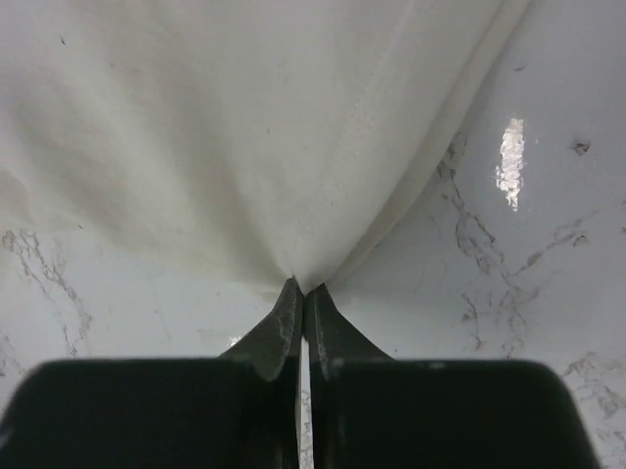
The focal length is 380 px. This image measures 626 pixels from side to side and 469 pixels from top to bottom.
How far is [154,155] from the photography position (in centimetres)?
15.3

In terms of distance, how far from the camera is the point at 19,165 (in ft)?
0.57

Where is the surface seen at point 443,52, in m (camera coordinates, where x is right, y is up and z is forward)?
(0.037, 0.051, 0.105)

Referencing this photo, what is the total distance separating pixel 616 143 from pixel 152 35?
150 millimetres

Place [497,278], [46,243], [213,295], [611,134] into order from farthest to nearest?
[46,243], [213,295], [497,278], [611,134]

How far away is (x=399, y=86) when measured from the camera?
0.370 feet

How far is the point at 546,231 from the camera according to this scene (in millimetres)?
118

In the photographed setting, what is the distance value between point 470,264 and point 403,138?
4.9 cm

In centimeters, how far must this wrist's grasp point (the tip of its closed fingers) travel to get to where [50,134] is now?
13.2

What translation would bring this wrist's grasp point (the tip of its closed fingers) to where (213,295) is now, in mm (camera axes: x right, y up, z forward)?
(-43, -7, 27)

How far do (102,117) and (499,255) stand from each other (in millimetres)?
161

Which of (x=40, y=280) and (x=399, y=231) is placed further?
(x=40, y=280)

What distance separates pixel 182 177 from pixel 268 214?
0.04 meters

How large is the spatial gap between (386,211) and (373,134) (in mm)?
27

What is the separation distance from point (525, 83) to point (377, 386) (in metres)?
0.10

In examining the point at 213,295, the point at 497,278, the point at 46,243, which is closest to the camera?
the point at 497,278

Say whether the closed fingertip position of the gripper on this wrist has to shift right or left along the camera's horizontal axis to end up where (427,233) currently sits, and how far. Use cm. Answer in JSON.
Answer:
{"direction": "right", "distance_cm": 4.2}

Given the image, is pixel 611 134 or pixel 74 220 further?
pixel 74 220

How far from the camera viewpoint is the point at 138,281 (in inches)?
7.46

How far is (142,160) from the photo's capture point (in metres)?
0.16

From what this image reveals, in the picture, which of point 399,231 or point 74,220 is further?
point 74,220

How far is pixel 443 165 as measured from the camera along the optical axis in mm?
120

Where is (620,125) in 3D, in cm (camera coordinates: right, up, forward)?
(8.3, 2.9, 10.1)

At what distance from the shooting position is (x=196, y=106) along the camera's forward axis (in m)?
0.14

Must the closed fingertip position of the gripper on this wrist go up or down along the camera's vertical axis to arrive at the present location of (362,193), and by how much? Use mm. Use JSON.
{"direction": "up", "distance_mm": 35}

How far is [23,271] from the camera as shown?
21.8 centimetres

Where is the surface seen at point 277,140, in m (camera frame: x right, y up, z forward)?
(-0.012, 0.034, 0.136)
